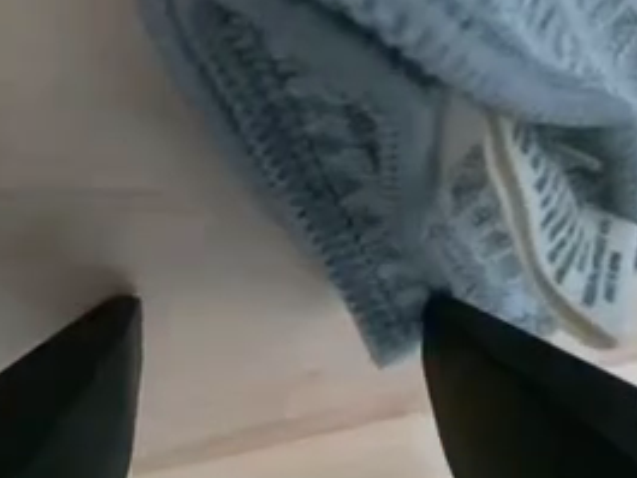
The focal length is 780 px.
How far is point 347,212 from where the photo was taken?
95 millimetres

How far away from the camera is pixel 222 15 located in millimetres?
74

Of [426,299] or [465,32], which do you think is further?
[426,299]

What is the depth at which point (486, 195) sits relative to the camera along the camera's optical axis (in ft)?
0.307

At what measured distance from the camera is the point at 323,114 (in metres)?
0.083

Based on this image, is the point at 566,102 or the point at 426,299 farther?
the point at 426,299

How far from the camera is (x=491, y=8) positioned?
74mm

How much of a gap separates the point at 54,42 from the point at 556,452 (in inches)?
2.51

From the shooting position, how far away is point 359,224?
96 millimetres

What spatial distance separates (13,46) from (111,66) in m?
0.011

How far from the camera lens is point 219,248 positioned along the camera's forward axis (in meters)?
0.107

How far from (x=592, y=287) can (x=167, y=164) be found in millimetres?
58

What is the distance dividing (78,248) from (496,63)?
54 mm

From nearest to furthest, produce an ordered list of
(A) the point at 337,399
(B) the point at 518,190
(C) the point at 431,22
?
(C) the point at 431,22 → (B) the point at 518,190 → (A) the point at 337,399

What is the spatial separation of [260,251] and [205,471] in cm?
5.2

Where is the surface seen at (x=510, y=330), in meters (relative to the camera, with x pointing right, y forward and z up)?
(0.022, 0.096, -0.011)

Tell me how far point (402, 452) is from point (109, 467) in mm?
96

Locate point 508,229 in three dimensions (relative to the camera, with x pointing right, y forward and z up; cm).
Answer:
(2.2, 9.7, 0.1)

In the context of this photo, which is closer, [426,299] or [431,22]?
[431,22]

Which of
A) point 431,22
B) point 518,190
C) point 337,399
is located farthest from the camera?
point 337,399

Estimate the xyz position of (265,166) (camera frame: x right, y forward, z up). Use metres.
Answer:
(-0.006, 0.088, 0.008)

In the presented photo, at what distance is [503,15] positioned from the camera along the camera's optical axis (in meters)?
0.075

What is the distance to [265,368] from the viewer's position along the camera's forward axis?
130 millimetres
